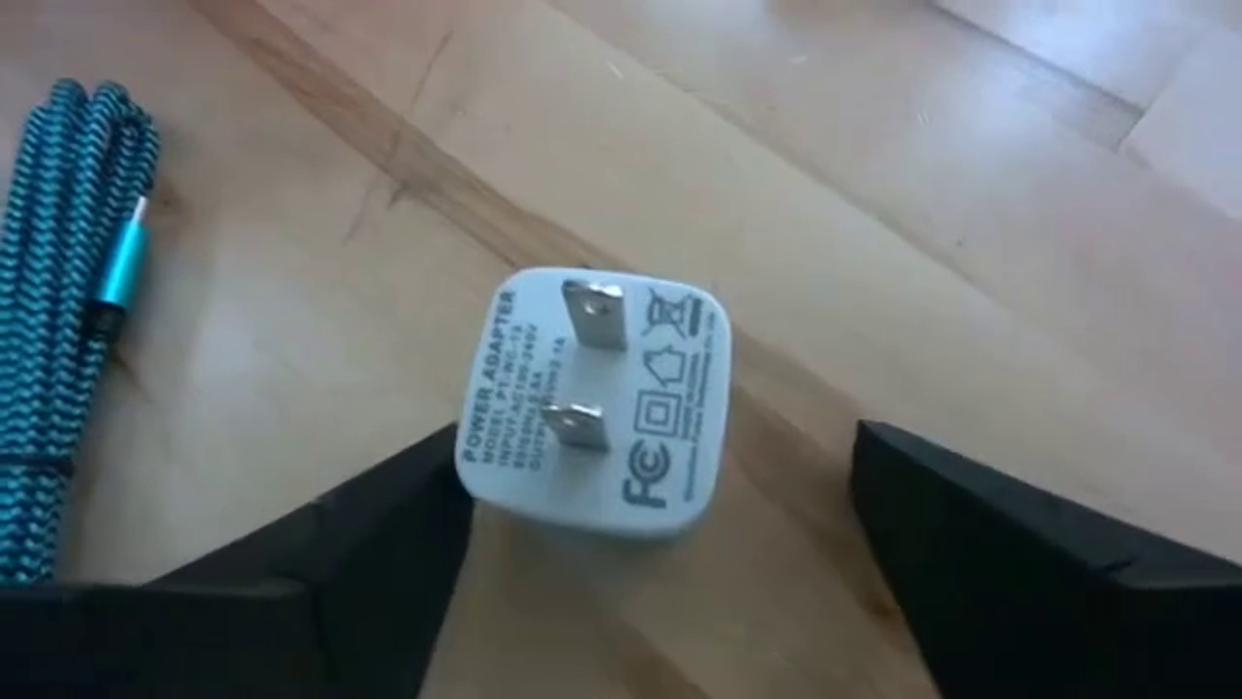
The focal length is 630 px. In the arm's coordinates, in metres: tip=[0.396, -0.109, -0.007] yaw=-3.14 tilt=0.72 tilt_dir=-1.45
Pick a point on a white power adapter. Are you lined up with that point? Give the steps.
White power adapter: pixel (592, 410)
Where the gripper would land if lowered vertically: (678, 452)
Gap right in the picture: about -0.009 m
Gap up in the picture: about -0.002 m
Picture right, in the arm's axes = (cos(yaw), sin(yaw)) = (cos(-3.14), sin(-3.14)) = (-1.000, -0.002)
Picture up, in the arm's axes = (-sin(yaw), cos(yaw)) = (0.002, -1.000)
Move = gap right * picture right + gap up * picture up = -0.009 * (-1.000, -0.002) + (-0.002) * (0.002, -1.000) = (0.009, 0.002) m
Target = tip + move = (0.396, -0.109) + (0.009, 0.002) = (0.405, -0.107) m
Length of the move = sqrt(0.009^2 + 0.002^2) = 0.009 m
Lined up (within 0.02 m)? 0.009 < 0.02, so yes
